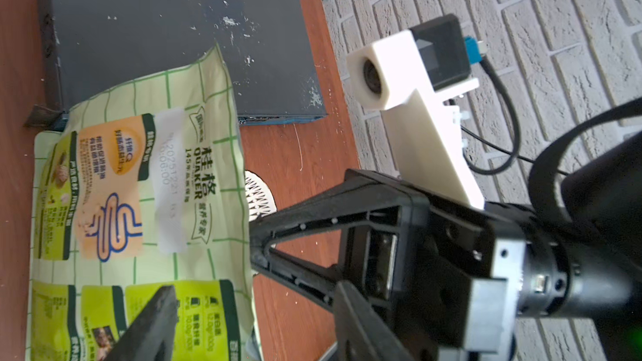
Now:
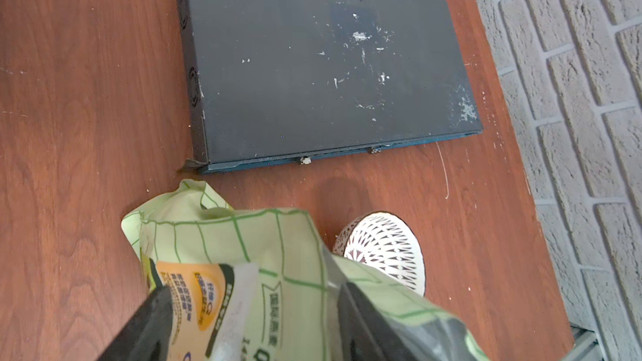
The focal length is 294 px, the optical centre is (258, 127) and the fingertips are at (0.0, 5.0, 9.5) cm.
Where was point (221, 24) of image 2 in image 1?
out of view
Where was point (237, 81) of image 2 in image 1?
[97, 36]
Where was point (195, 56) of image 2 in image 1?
[50, 2]
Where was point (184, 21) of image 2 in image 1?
out of view
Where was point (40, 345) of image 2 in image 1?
out of view
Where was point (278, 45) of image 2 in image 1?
[147, 10]
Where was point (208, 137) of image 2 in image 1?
[63, 86]
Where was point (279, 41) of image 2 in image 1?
[150, 8]
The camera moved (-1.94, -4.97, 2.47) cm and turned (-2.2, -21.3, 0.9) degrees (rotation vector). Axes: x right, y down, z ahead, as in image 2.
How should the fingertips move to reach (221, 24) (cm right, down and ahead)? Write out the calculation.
Match in image 1: out of view, so can't triangulate
Depth by eye: about 29.4 cm
Right of the camera: about -3.6 cm
Down from the camera: about -9.7 cm
From the fingertips = (right, down, depth) - fingertips = (-3.6, -9.7, 29.4) - (0.0, 5.0, 9.5) = (-3.6, -14.7, 19.9) cm
Would closing now pinch that exact spot? no
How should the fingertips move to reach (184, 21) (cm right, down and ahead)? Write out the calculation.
Match in image 1: out of view, so can't triangulate
Depth by eye: about 30.3 cm
Right of the camera: about -7.6 cm
Down from the camera: about -10.2 cm
From the fingertips = (right, down, depth) - fingertips = (-7.6, -10.2, 30.3) - (0.0, 5.0, 9.5) = (-7.6, -15.2, 20.8) cm
Would closing now pinch that exact spot? no
